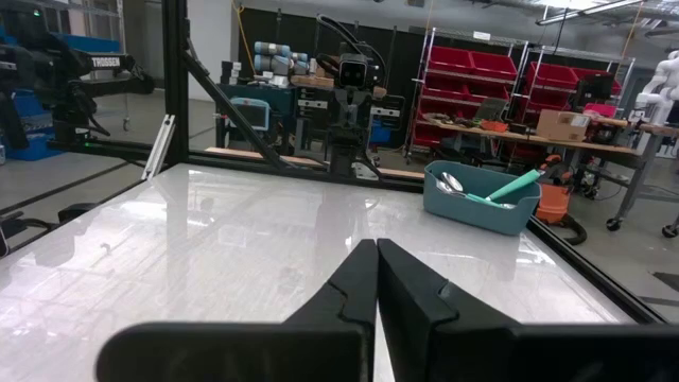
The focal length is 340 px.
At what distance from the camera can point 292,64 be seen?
2453 millimetres

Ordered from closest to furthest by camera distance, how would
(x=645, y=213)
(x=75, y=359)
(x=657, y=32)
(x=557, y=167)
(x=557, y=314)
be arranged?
(x=75, y=359), (x=557, y=314), (x=557, y=167), (x=645, y=213), (x=657, y=32)

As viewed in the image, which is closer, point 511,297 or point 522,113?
point 511,297

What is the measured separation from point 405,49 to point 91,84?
365.1cm

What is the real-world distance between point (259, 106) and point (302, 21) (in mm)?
1623

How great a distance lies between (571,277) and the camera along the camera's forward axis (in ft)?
1.540

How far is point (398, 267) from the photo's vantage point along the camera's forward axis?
8.2 centimetres

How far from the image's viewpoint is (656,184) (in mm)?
3438

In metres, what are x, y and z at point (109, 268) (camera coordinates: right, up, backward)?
(-0.243, -0.081, -0.357)

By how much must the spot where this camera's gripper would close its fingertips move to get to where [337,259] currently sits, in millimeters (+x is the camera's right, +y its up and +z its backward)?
(-15, -67, -326)

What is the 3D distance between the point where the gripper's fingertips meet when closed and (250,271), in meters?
0.309

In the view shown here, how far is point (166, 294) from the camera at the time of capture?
1.089ft

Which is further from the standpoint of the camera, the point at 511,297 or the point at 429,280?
the point at 511,297

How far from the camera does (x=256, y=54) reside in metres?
2.463

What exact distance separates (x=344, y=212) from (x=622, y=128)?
11.775 feet

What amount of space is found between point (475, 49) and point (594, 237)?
2146mm

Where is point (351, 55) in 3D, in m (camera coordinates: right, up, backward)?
(0.017, 0.225, -0.566)

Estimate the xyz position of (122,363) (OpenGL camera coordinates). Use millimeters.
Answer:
(-23, -18, -36)

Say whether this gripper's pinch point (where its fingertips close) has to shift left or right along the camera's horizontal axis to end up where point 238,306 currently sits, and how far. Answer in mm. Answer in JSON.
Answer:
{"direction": "left", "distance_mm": 110}

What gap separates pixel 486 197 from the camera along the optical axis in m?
0.667

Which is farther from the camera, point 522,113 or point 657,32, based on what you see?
point 657,32

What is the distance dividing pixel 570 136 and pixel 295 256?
10.186 feet

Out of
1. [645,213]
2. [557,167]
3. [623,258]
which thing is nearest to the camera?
[623,258]

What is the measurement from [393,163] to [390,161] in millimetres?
62

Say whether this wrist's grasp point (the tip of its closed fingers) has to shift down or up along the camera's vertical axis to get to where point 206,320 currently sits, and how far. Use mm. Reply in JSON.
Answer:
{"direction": "down", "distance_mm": 96}

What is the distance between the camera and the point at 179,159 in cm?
71.8

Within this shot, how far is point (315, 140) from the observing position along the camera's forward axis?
3.006 metres
